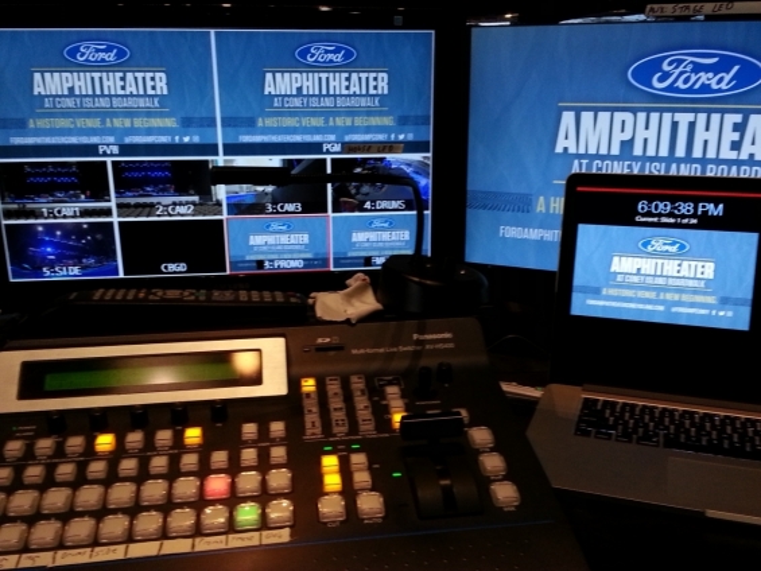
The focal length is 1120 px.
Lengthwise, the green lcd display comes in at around 17.5 cm.
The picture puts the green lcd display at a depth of 82.9 cm.
